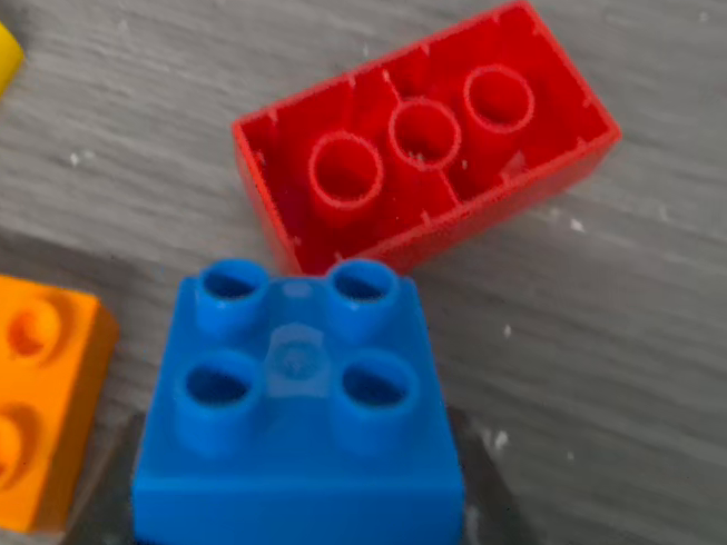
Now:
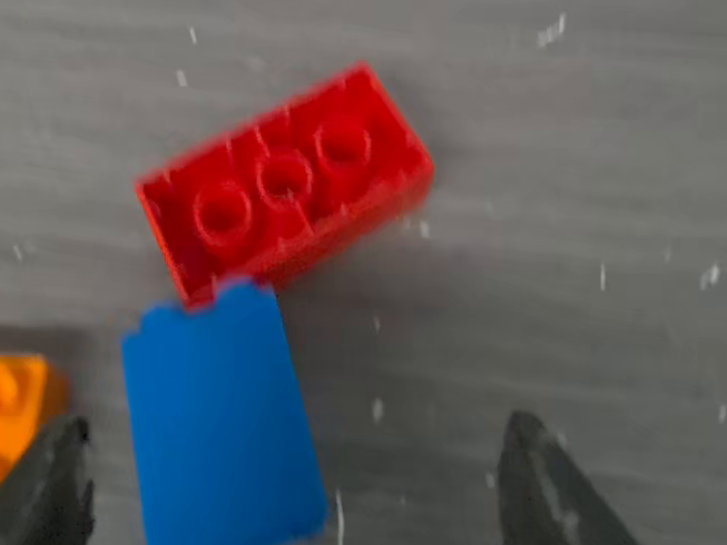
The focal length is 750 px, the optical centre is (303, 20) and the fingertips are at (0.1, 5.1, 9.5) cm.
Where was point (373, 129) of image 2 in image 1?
[537, 87]
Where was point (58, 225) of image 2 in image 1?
[126, 134]
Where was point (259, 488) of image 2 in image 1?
[382, 543]
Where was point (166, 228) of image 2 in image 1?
[270, 177]
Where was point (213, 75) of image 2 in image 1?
out of view
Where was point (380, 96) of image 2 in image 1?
[548, 45]
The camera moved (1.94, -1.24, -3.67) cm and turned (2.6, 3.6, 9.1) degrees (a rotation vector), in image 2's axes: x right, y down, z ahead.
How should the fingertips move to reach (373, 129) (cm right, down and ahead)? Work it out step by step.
In image 1: (537, 87)
Lens distortion: small
Corrected for the turn = (537, 87) rotated by (-2.6, -3.6, -9.1) degrees = (497, 86)
Shift in x = 497 - 373 = 124 px
Pixels from centre = 497 - 303 = 194 px
Depth = (focal length * move right - pixels from centre * move ahead) / shift = (750 * 1.94 - 194 * (-3.67)) / 124 = (1455 - (-711.98)) / 124 = 2166.98 / 124 = 17.5 cm
Right of the camera = (x - centre x) * depth / focal length = (373 - 303) * 17.5 / 750 = 1.6 cm
Down from the camera = (y - centre y) * depth / focal length = (129 - 20) * 17.5 / 750 = 2.5 cm
Offset = (right, down, depth) - fingertips = (1.6, 2.5, 17.5) - (0.1, 5.1, 9.5) = (1.5, -2.6, 8.0) cm
Between the fingers? no
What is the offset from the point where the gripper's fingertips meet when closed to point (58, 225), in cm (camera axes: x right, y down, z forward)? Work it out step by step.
In image 1: (126, 134)
Lens distortion: small
Corrected for the turn = (126, 134) rotated by (-2.6, -3.6, -9.1) degrees = (97, 202)
Shift in x = 97 - 58 = 39 px
Pixels from centre = 97 - 303 = -206 px
Depth = (focal length * move right - pixels from centre * move ahead) / shift = (750 * 1.94 - (-206) * (-3.67)) / 39 = (1455 - 756.02) / 39 = 698.98 / 39 = 17.9 cm
Right of the camera: about -5.8 cm
Down from the camera: about 4.5 cm
Offset = (right, down, depth) - fingertips = (-5.8, 4.5, 17.9) - (0.1, 5.1, 9.5) = (-5.9, -0.6, 8.4) cm
Between the fingers? no
